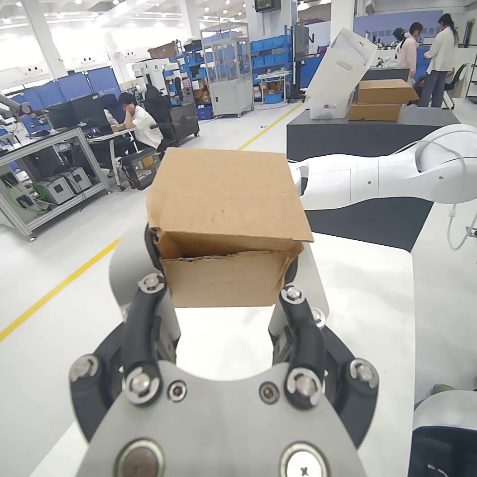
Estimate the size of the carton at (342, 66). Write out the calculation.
Real size ~ 43.2 cm
Opposite edges: (318, 118), (358, 35)
Size in the image = sqrt((358 - 318)**2 + (118 - 35)**2) = 92 px
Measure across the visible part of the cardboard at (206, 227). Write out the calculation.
Real size ~ 7.3 cm
Opposite edges: (150, 227), (309, 227)
Size in the image = 309 - 150 = 159 px
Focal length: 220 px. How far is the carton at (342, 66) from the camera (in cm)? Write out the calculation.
Distance from the camera = focal length * real size / size in the image = 220 * 43.2 / 92 = 103.3 cm
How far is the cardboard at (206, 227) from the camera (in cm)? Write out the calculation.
Distance from the camera = focal length * real size / size in the image = 220 * 7.3 / 159 = 10.1 cm
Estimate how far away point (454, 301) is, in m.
1.160
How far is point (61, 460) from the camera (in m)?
0.381
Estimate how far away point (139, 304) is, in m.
0.076
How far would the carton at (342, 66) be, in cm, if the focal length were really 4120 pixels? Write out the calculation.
Distance from the camera = focal length * real size / size in the image = 4120 * 43.2 / 92 = 1934.6 cm
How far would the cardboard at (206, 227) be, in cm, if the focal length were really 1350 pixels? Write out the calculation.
Distance from the camera = focal length * real size / size in the image = 1350 * 7.3 / 159 = 62.0 cm
